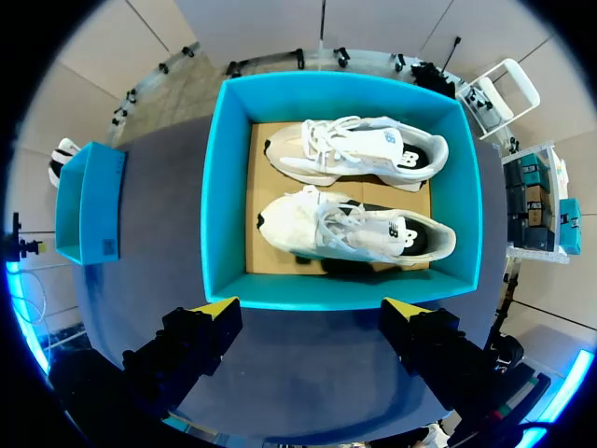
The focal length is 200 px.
Q1. Are the camera and the spot at pixel <240, 390> separated by more than 14 centimeters?
A) Yes
B) No
A1. A

Q2. Could you estimate how far the spot at pixel <163, 114> is from the camera?
A) 204 centimeters
B) 109 centimeters
A2. B

Q3. How far is the spot at pixel <439, 126> from me, looking through this camera?
A) 42 centimeters
B) 27 centimeters
A3. B

Q4. depth from camera for the spot at pixel <340, 76>
A) 20 centimeters
B) 30 centimeters
C) 46 centimeters
D) 13 centimeters
A4. A

